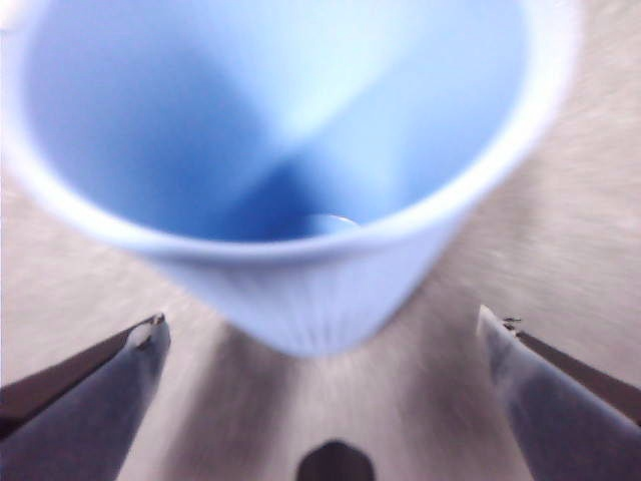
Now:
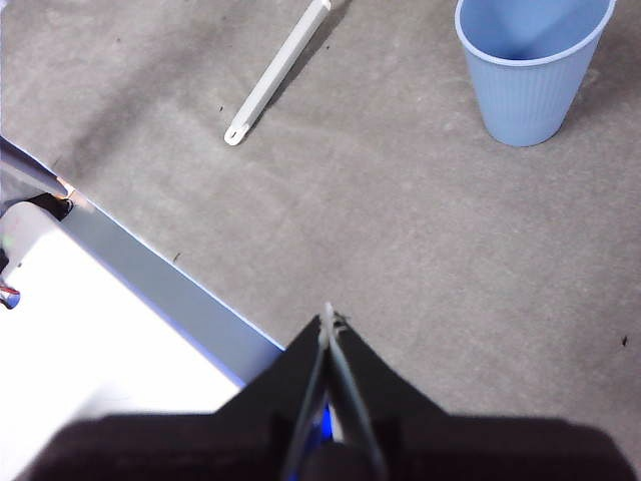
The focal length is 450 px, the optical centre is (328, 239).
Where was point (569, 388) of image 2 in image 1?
out of view
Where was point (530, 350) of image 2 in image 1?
out of view
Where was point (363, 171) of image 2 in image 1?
out of view
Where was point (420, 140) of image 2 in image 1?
hidden
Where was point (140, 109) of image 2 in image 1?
out of view
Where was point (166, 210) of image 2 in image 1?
out of view
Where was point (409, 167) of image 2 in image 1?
hidden
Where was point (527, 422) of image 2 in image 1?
on the gripper
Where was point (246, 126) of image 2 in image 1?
out of view
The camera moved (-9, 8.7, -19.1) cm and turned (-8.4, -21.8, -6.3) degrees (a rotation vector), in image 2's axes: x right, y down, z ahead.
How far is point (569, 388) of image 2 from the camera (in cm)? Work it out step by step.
In image 1: out of view, so can't triangulate
Depth by eye: about 27.9 cm
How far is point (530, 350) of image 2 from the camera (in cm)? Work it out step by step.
In image 1: out of view, so can't triangulate
Depth by eye: about 29.3 cm
